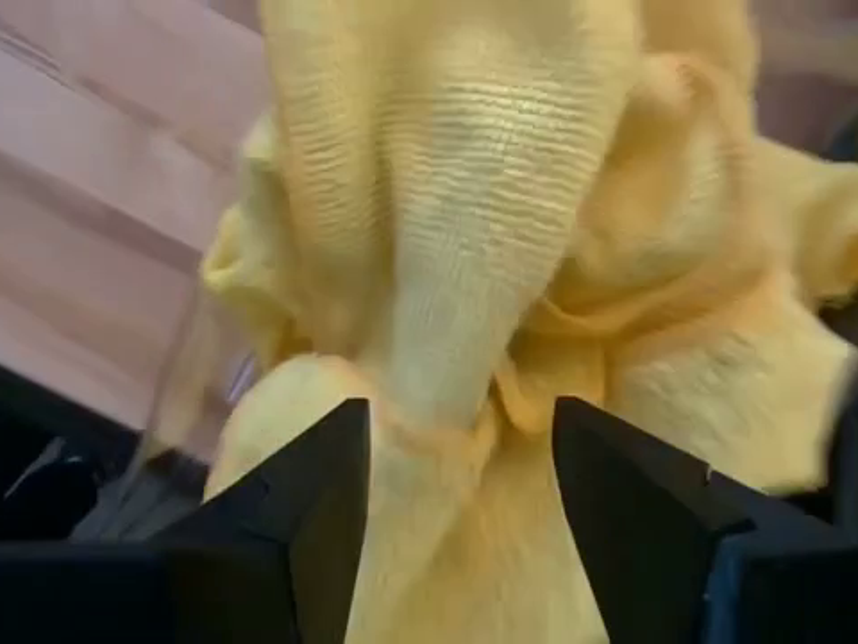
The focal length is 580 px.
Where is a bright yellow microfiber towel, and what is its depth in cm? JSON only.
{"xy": [524, 231], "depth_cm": 11.2}
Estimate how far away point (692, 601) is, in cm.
6.2
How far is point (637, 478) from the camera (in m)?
0.07
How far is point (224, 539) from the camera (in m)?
0.06
